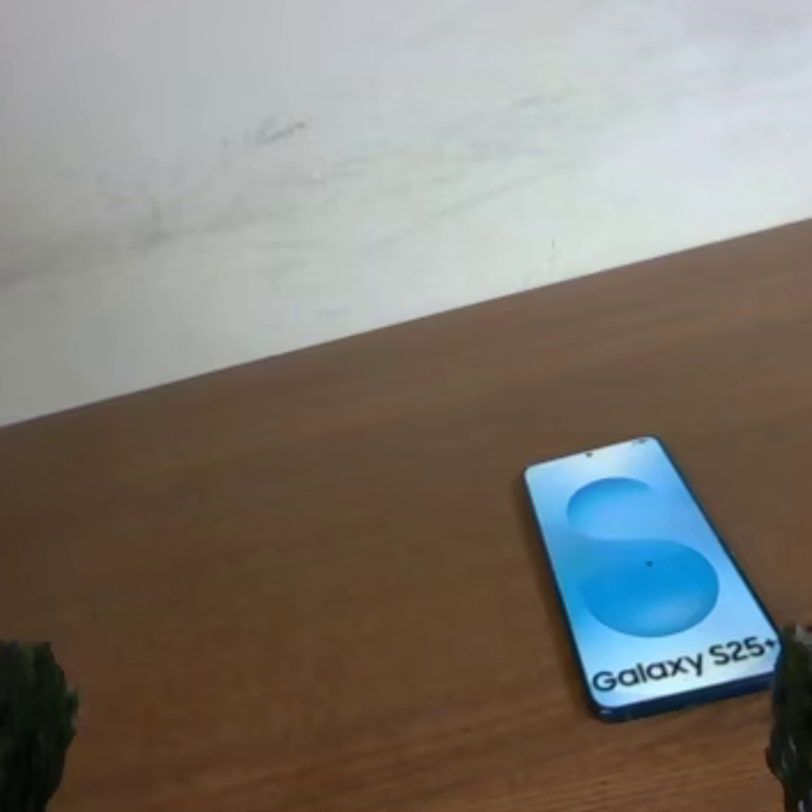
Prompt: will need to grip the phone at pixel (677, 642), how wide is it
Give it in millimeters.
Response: Roughly 73 millimeters.

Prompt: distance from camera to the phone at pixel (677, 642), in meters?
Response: That's 0.284 meters.

